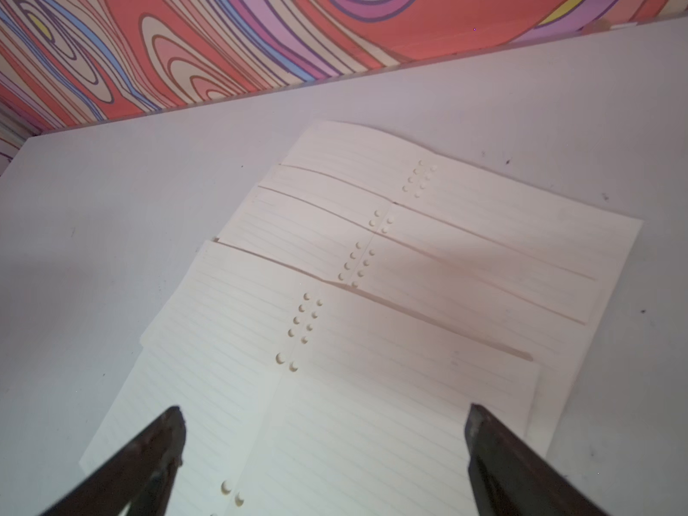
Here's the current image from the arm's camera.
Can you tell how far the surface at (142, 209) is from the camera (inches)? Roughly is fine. Estimated at 14 in.
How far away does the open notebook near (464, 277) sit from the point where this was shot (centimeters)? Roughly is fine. Roughly 22 cm.
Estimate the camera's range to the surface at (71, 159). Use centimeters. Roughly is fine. The surface at (71, 159) sits about 47 cm away.
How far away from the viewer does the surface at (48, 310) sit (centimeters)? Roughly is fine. 32 cm.
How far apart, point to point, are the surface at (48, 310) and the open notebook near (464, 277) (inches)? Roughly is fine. The distance is about 18 in.
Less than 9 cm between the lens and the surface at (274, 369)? nope
